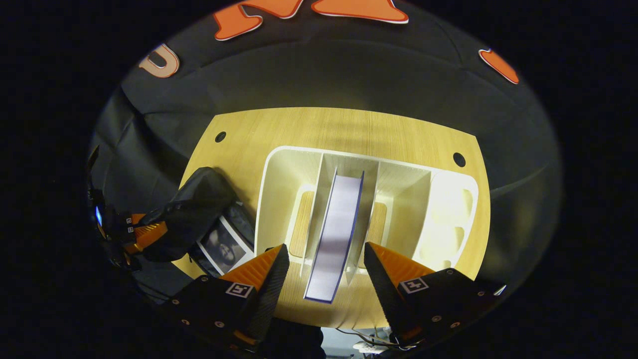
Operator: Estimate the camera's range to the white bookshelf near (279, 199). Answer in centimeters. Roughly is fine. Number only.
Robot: 31
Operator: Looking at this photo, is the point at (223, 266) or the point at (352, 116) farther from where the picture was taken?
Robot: point at (352, 116)
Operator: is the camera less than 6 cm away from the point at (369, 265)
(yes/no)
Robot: no
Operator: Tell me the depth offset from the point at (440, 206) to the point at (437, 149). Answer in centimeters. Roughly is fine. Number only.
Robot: 18
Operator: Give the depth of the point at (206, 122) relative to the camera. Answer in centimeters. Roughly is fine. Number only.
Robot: 59
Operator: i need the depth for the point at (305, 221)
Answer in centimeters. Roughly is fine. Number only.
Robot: 38
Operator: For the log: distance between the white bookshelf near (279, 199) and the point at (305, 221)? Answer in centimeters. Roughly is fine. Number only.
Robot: 11
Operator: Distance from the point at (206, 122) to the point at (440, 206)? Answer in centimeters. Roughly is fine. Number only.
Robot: 93
